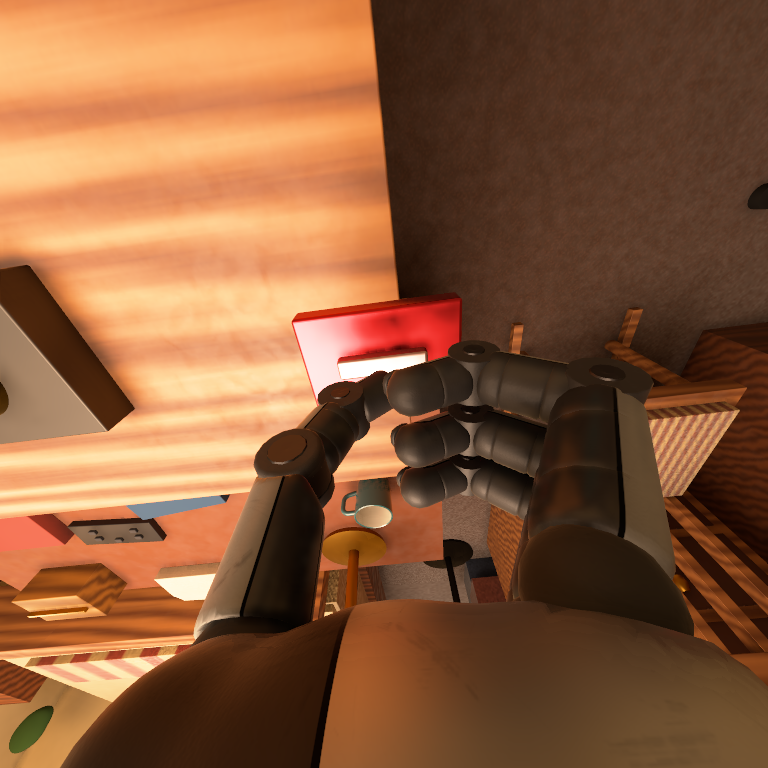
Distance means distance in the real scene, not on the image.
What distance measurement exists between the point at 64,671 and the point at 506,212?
2604mm

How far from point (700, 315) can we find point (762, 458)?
21.67 inches

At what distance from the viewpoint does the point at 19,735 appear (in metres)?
1.967

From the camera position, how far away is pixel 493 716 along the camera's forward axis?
0.075ft

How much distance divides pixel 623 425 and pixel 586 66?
3.866 ft

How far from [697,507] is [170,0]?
1.726 metres

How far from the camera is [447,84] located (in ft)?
2.450

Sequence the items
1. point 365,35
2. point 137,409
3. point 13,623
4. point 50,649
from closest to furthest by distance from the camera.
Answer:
point 365,35, point 137,409, point 50,649, point 13,623

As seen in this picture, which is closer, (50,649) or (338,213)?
(338,213)

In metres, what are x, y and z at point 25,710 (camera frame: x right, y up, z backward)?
(-2.811, -2.560, -2.224)

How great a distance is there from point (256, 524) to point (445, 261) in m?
1.045

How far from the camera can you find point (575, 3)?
0.680m

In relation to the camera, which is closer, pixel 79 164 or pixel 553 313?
pixel 79 164

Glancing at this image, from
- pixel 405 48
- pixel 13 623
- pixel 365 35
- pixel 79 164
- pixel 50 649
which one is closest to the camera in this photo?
pixel 365 35

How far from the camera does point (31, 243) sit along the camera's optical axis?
8.27 inches

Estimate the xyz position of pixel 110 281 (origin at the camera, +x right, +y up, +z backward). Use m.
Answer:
(-0.217, 0.082, -0.226)

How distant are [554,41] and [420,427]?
1146mm

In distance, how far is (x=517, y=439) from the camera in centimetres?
8.8

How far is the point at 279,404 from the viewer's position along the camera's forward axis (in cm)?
29.3

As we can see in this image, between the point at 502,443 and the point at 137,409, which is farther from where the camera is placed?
the point at 137,409

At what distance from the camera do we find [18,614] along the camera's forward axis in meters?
1.065

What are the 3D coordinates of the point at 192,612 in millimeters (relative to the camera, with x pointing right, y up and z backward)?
(-674, -804, -998)

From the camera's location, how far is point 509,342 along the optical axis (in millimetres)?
1143
